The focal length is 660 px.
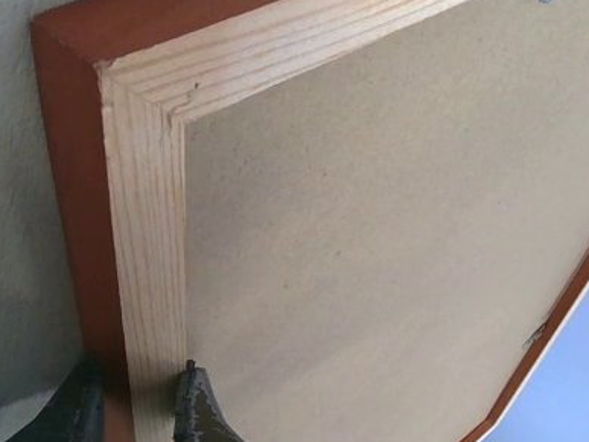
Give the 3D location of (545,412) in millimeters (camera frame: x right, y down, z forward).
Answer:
(229, 179, 642)

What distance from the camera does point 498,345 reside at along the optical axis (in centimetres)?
38.7

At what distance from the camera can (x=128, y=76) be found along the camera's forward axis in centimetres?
8.2

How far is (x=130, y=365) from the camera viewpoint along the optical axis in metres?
0.117

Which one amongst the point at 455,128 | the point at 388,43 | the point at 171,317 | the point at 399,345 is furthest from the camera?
the point at 399,345

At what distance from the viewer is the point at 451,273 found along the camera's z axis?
0.839 ft

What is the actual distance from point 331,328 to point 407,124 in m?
0.070

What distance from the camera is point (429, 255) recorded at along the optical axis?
22.8 centimetres

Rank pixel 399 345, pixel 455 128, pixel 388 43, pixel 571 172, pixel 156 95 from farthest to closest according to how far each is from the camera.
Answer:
1. pixel 571 172
2. pixel 399 345
3. pixel 455 128
4. pixel 388 43
5. pixel 156 95

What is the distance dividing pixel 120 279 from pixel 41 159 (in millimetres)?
23

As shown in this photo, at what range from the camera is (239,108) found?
4.60 inches

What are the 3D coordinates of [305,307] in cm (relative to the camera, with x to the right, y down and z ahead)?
(0.2, 2.4, 18.2)

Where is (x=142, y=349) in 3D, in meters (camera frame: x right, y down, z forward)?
(-0.028, 0.024, 0.117)

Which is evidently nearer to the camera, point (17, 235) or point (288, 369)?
point (17, 235)

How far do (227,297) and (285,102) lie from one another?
48 mm

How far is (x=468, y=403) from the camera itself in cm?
42.9

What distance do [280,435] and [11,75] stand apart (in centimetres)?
17.1

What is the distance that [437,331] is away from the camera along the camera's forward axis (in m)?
0.288

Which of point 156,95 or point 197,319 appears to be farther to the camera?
point 197,319

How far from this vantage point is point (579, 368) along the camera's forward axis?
615 mm

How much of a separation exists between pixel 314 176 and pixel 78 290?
0.188 ft

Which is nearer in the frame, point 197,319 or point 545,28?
point 197,319

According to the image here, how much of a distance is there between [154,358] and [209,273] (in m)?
0.024
